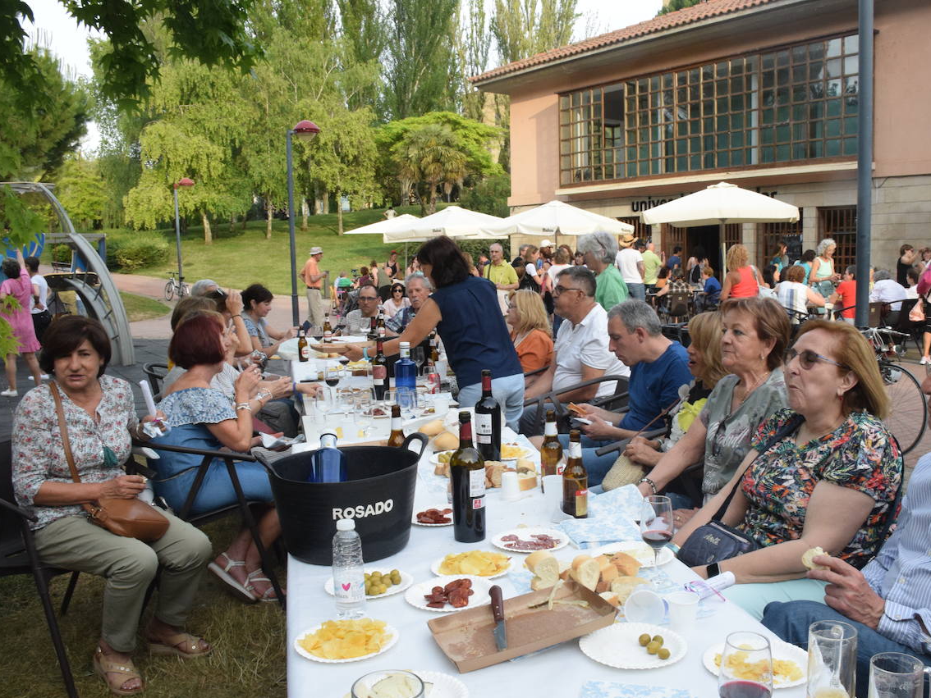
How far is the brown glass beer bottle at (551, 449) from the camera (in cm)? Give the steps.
Edge pixels: (553, 411), (543, 488)
Real size ≈ 32.2 cm
Size in pixels = √((553 − 543)² + (488 − 411)²) = 78 px
Focal length ≈ 800 px
Distance from the camera = focal length × real size / size in pixels = 800 × 32.2 / 78 = 330.3 cm
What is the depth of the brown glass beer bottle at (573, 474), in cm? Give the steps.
Edge pixels: (575, 429), (575, 518)
Real size ≈ 30.4 cm
Size in pixels = 518 − 429 = 89 px
Distance from the camera = focal length × real size / size in pixels = 800 × 30.4 / 89 = 273.3 cm
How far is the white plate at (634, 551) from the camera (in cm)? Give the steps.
Edge pixels: (587, 550), (675, 558)
Real size ≈ 26.0 cm
Size in pixels = √((675 − 587)² + (558 − 550)²) = 88 px
Distance from the camera = focal length × real size / size in pixels = 800 × 26.0 / 88 = 236.4 cm
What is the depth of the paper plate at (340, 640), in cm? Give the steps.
Edge pixels: (294, 644), (397, 638)
Real size ≈ 24.5 cm
Size in pixels = √((397 − 294)² + (644 − 638)²) = 103 px
Distance from the camera = focal length × real size / size in pixels = 800 × 24.5 / 103 = 190.3 cm
